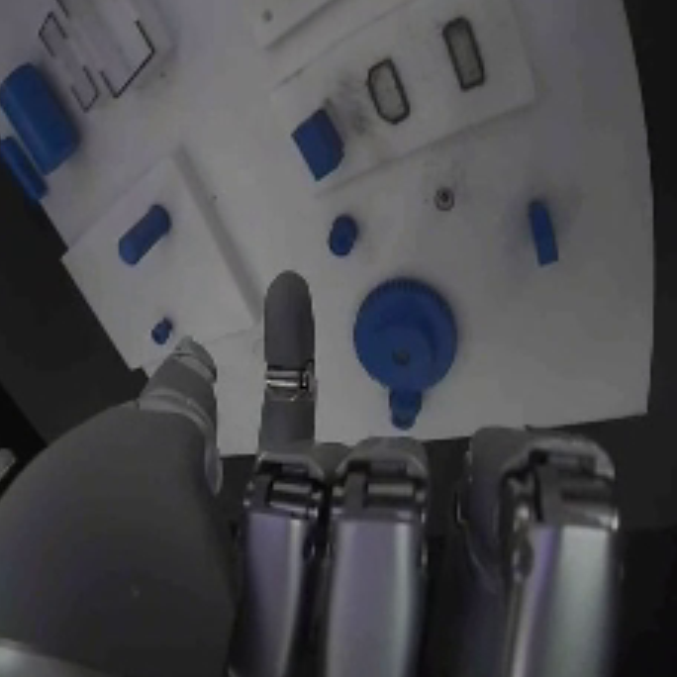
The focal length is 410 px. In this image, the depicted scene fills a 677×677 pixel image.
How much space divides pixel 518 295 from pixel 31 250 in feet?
1.298

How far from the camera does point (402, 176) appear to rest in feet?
0.672

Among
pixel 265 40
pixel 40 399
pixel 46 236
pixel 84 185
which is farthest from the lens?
pixel 40 399

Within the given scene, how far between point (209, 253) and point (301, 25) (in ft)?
0.396

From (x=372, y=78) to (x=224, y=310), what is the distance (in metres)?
0.149

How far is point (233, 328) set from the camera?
265mm

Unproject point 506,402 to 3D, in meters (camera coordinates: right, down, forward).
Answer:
(0.108, 0.029, 0.252)

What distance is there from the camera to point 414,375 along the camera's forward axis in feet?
0.776

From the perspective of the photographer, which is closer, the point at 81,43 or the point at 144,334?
the point at 81,43

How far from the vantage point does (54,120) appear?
0.677 feet

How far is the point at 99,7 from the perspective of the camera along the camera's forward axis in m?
0.167

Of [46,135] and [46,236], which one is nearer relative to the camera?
[46,135]

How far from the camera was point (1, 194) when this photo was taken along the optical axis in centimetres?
27.7

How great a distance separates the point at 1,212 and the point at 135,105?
0.207 meters

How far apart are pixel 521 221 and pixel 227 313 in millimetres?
181

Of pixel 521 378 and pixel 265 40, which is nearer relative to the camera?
pixel 265 40

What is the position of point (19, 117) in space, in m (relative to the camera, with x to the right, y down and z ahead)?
(-0.192, -0.125, 0.191)

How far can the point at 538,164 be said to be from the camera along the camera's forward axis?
18.3 cm

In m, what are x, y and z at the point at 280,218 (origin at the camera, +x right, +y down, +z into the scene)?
(-0.032, -0.056, 0.233)

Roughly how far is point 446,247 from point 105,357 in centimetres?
32.1

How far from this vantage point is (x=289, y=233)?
0.236 m

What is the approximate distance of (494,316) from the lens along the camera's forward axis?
0.747 feet

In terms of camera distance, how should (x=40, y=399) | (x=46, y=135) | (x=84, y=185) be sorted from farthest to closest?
(x=40, y=399)
(x=84, y=185)
(x=46, y=135)
